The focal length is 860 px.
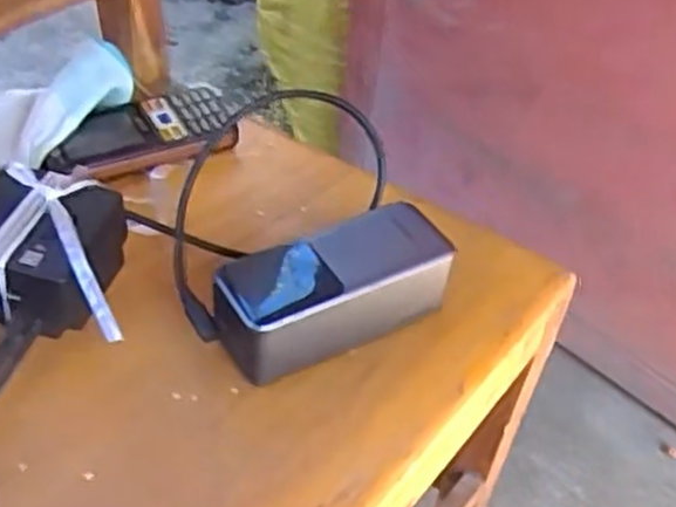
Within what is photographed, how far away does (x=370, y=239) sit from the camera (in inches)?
19.11

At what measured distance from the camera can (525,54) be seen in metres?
0.890

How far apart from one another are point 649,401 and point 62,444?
73.2 centimetres

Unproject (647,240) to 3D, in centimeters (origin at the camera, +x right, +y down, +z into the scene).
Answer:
(31.3, -1.2, 86.8)

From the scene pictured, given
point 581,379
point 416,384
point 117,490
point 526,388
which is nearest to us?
point 117,490

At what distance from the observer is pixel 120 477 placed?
1.358 ft

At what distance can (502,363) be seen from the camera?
49.3 centimetres

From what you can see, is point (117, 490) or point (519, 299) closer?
point (117, 490)

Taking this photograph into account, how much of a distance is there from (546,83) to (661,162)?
14.2 centimetres

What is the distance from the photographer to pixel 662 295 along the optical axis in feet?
2.882

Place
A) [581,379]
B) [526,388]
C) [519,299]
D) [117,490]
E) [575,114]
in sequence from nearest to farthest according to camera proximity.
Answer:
[117,490] → [519,299] → [526,388] → [575,114] → [581,379]

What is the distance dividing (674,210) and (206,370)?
1.818ft

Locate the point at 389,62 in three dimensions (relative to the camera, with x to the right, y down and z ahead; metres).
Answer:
(0.060, -0.222, 1.012)

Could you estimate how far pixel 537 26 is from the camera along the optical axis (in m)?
0.869

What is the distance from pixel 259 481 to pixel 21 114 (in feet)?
1.006

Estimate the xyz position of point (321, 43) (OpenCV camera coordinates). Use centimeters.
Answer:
(-2.2, -27.7, 114.9)

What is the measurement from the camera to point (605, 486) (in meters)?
0.923

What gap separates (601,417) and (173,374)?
66.9 cm

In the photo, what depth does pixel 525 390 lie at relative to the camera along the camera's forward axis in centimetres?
60.3

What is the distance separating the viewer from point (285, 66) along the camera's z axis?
123.4 cm

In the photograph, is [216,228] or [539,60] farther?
[539,60]

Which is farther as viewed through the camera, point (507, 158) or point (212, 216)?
point (507, 158)

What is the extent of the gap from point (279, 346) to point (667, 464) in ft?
2.178
